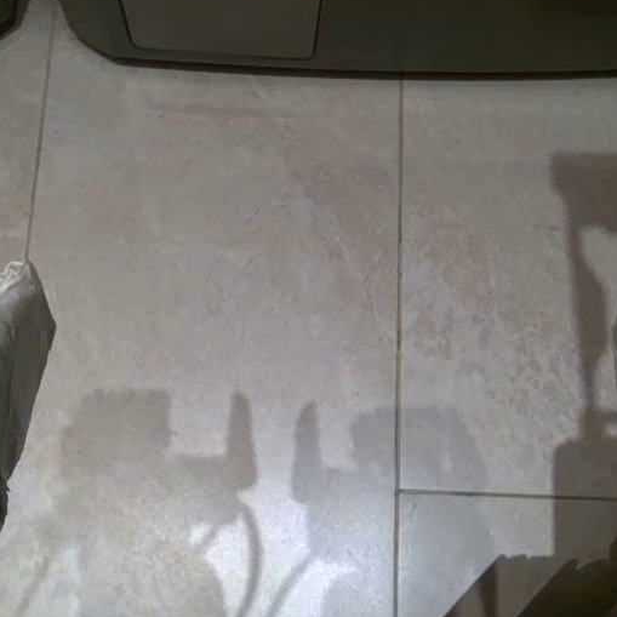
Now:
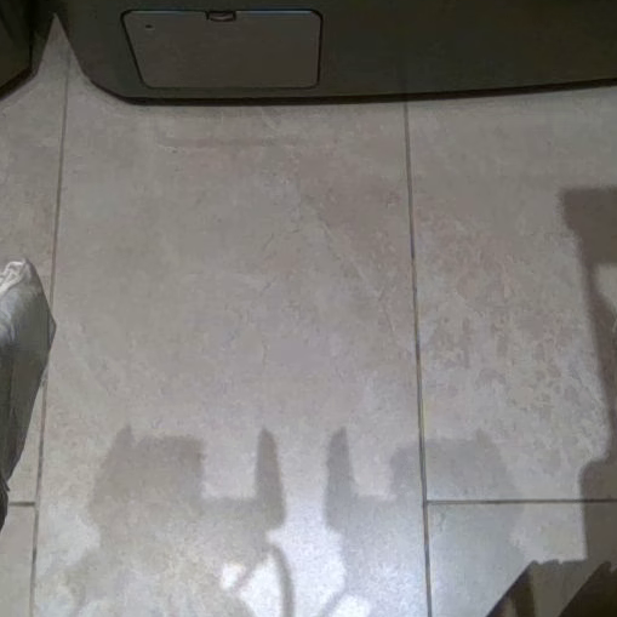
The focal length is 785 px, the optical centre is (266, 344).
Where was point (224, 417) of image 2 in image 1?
[199, 394]
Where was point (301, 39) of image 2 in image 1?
[299, 8]
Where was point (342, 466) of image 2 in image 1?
[315, 448]
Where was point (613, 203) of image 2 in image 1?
[605, 198]
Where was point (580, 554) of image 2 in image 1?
[548, 550]
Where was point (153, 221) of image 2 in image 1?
[135, 187]
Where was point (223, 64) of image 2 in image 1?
[217, 29]
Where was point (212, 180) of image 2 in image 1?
[199, 148]
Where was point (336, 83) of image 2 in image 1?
[332, 56]
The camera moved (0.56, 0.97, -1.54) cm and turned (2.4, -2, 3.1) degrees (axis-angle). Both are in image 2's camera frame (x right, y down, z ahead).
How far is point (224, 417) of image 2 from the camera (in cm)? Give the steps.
Same point in image 1: (199, 394)
Lens distortion: small
Without the rotation = (199, 394) rotated by (-2.4, 2, -3.1) degrees = (230, 430)
Shift in y = 430 - 417 = 13 px
Pixels from centre = 430 - 344 = 86 px
Depth = (focal length × move down - pixels from centre × move ahead) / shift = (785 × 0.97 - 86 × (-1.54)) / 13 = (761.45 - (-132.44)) / 13 = 893.89 / 13 = 68.8 cm
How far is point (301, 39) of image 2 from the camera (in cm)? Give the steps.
Same point in image 1: (299, 8)
Lens distortion: small
Without the rotation = (299, 8) rotated by (-2.4, 2, -3.1) degrees = (309, 44)
Shift in x = 309 - 301 = 8 px, too small to triangulate
Depth ≈ 65.2 cm
